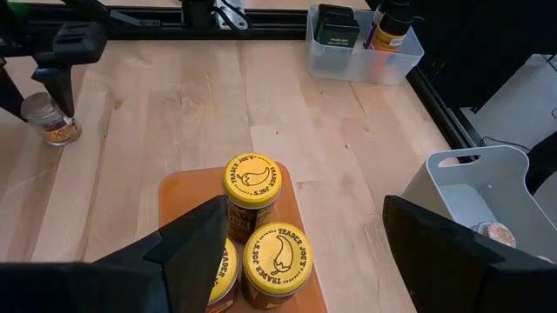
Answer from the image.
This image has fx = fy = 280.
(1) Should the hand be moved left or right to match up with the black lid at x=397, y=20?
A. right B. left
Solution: A
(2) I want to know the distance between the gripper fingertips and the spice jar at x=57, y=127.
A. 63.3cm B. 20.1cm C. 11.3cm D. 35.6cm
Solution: D
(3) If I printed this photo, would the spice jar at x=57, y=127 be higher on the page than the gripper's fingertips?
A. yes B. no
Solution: A
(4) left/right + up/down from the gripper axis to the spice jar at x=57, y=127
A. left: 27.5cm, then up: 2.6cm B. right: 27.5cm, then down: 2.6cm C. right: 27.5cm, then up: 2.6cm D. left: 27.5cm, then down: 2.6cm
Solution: D
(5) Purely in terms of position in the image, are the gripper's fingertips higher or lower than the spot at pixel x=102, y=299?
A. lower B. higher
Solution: B
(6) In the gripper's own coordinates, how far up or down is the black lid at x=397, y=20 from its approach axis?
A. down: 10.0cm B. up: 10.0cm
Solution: B
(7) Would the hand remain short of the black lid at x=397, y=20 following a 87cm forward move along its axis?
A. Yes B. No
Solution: B
